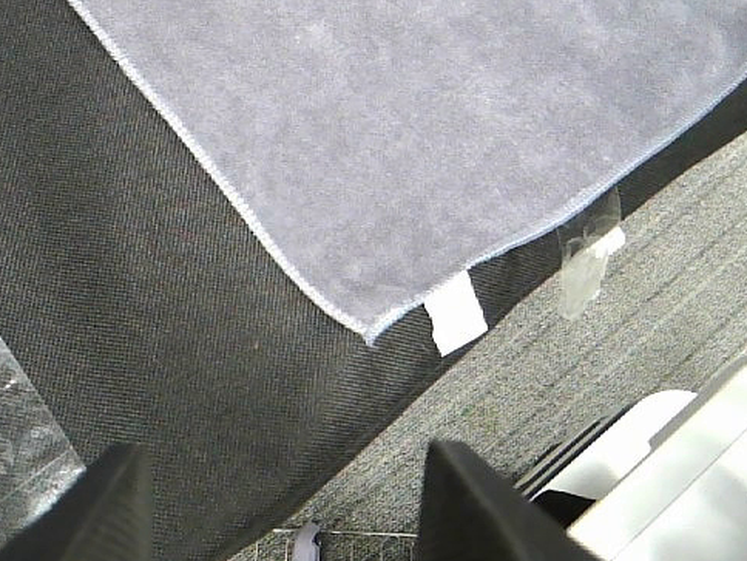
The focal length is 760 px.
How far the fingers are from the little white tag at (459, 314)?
about 9.6 in

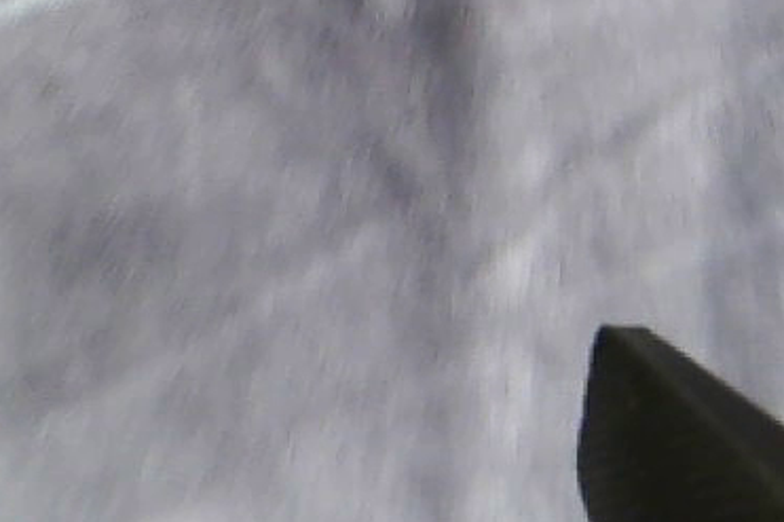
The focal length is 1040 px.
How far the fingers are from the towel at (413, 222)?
about 3.1 in

